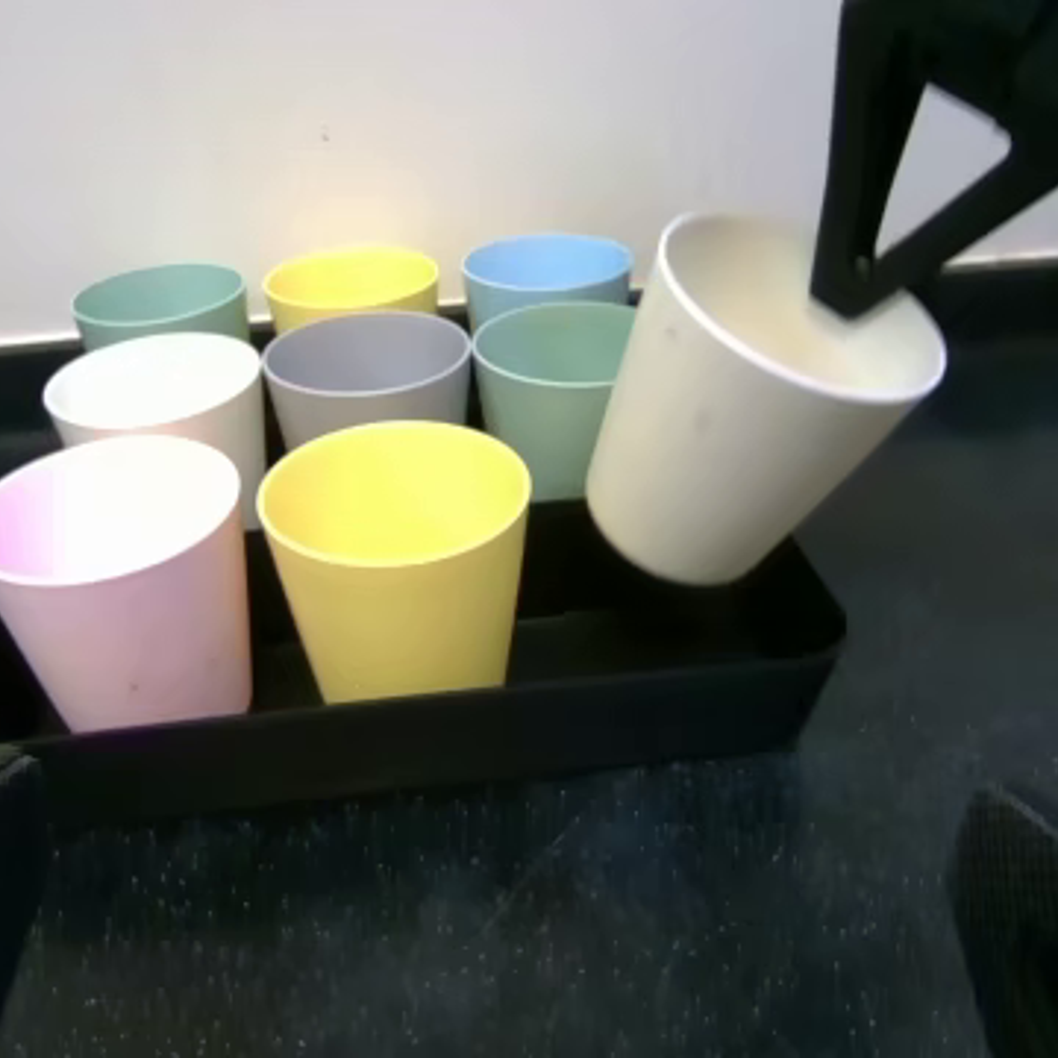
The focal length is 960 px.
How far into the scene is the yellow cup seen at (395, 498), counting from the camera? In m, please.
0.295
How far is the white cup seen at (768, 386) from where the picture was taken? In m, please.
0.215
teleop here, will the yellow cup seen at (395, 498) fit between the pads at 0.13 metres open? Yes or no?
yes
